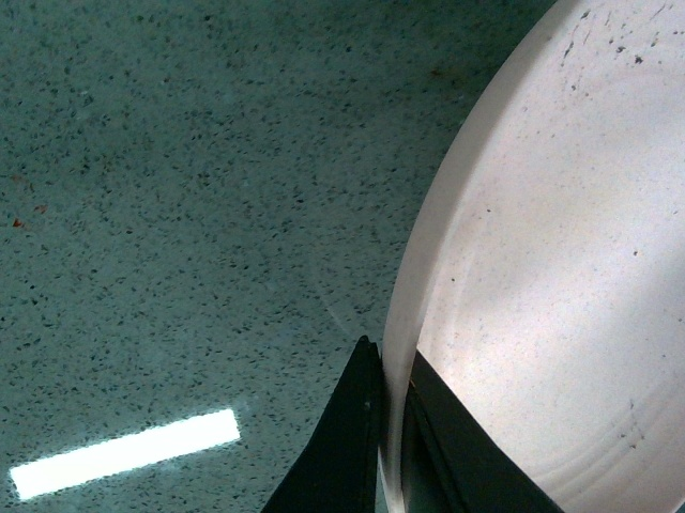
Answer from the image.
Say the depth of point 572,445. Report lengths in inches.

6 inches

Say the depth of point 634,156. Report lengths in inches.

5 inches

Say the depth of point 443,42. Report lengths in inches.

8 inches

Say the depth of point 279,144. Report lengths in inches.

8 inches

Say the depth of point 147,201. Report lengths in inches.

8 inches

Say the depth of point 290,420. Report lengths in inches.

9 inches

